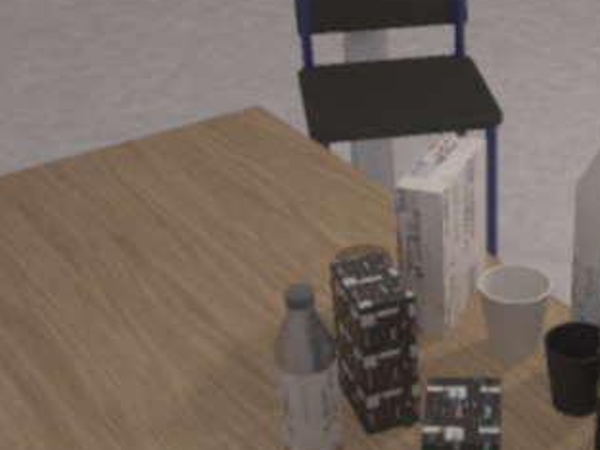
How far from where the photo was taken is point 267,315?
1.49 m

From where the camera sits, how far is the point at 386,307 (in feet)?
3.89

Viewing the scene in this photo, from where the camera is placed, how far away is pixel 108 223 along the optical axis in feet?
5.73

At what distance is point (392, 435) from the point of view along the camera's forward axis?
1256 mm

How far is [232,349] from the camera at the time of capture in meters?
1.43

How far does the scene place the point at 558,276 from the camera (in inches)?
112.07

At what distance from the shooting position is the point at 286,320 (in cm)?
116.3

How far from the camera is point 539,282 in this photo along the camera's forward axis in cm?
136.8

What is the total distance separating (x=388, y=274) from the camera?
122.9 cm
